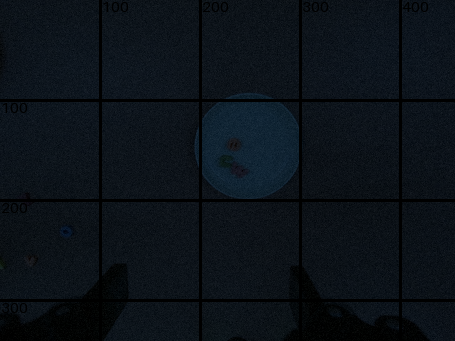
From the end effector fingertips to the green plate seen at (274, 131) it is 15.5 inches.
